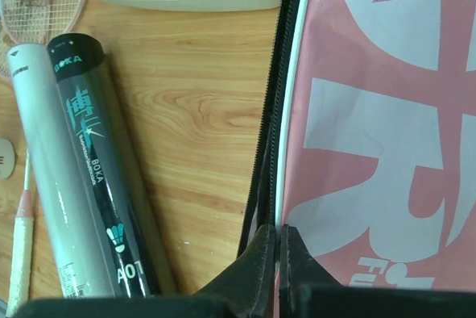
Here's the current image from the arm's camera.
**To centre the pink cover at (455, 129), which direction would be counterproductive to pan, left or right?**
Left

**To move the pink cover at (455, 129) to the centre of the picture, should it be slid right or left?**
Left

